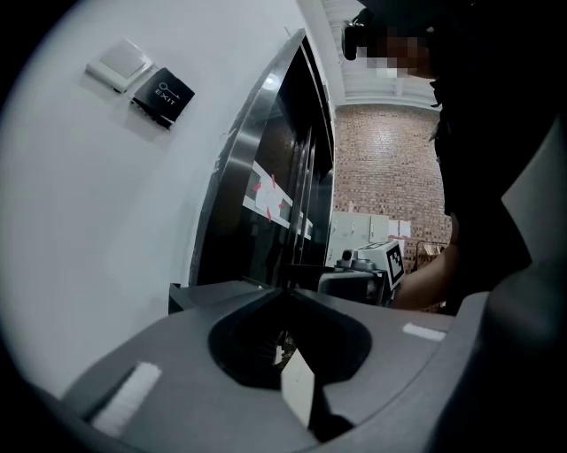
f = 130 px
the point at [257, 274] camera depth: 14in
